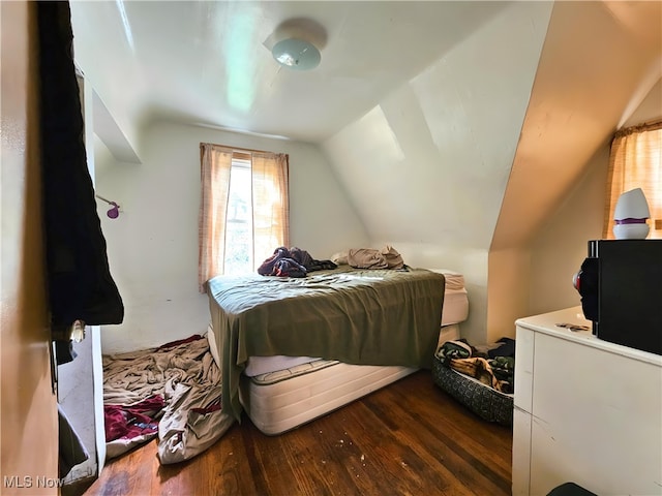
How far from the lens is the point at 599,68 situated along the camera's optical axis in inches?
61.0

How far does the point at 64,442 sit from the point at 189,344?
1985 mm

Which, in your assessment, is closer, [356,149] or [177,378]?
[177,378]

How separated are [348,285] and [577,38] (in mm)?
1874

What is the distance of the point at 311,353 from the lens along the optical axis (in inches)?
64.8

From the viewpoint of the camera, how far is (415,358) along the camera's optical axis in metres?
2.16

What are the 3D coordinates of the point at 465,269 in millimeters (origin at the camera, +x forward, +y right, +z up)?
(2666, 1359, -213)

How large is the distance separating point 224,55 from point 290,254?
1795mm

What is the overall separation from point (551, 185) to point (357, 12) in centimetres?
195

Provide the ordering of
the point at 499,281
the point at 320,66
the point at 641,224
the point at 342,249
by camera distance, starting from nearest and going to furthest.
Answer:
the point at 641,224, the point at 320,66, the point at 499,281, the point at 342,249

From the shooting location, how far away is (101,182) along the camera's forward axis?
8.03ft

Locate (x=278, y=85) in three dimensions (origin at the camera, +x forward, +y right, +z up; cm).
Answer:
(202, -40, 124)

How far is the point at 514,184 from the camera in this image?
1.95 m

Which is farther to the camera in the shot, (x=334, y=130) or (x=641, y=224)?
(x=334, y=130)

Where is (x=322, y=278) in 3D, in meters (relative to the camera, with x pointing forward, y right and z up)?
(2.35, -0.08, -0.27)

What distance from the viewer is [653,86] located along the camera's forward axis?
1.88 m

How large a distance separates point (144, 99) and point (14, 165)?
2128mm

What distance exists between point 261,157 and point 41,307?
2.75m

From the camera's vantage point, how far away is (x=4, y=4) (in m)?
0.47

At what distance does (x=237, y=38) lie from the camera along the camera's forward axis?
5.05ft

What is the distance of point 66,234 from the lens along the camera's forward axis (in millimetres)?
635

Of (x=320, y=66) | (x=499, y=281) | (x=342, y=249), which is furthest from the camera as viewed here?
(x=342, y=249)

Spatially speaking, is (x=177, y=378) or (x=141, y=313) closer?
(x=177, y=378)
